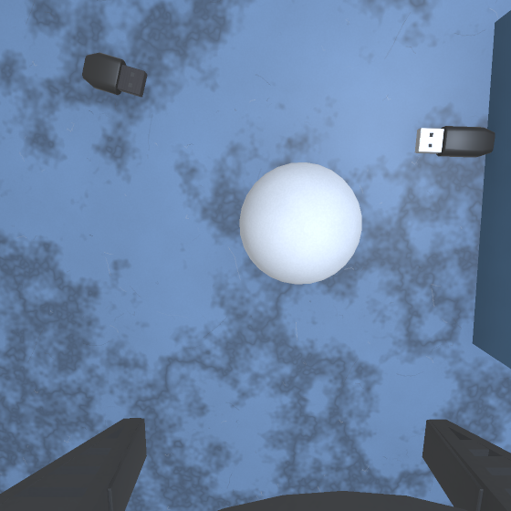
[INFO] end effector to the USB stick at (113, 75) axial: 10.1 centimeters
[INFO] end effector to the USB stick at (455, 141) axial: 9.5 centimeters
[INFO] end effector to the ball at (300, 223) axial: 4.8 centimeters
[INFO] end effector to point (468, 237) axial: 10.1 centimeters
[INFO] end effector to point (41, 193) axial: 10.8 centimeters
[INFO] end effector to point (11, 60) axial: 11.1 centimeters
